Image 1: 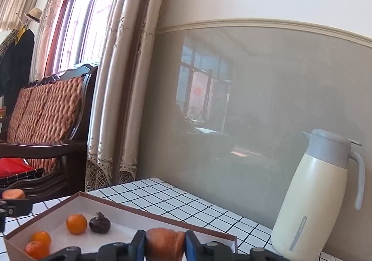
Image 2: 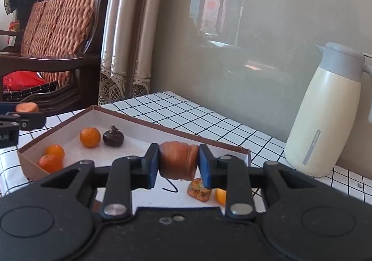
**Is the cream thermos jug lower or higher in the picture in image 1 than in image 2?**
lower

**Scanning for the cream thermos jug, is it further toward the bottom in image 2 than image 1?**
no

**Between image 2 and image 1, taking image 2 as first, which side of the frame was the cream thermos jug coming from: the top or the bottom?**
the top

